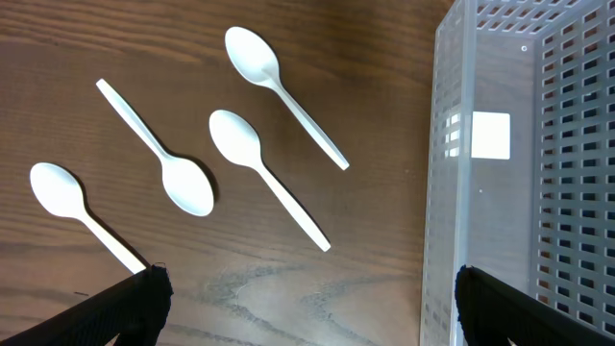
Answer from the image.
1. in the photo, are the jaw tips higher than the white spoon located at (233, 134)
no
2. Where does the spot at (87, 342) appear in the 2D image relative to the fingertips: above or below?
below
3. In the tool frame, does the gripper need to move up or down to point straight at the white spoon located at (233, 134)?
down
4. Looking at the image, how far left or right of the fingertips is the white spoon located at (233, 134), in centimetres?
7.2 left
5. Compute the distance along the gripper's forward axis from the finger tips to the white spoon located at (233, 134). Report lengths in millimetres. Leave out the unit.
211
